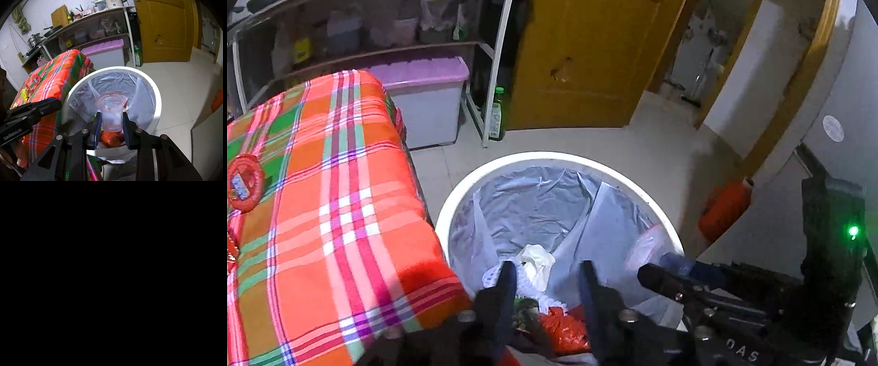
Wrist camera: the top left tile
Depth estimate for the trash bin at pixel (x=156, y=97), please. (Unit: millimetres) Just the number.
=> 157
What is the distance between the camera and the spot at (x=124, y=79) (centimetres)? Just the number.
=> 27.3
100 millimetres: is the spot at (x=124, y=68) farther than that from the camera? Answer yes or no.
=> Yes
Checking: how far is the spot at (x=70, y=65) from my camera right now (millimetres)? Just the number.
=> 294
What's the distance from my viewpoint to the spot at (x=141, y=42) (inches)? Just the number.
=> 32.6
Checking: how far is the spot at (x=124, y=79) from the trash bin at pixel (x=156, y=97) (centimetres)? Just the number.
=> 13.7
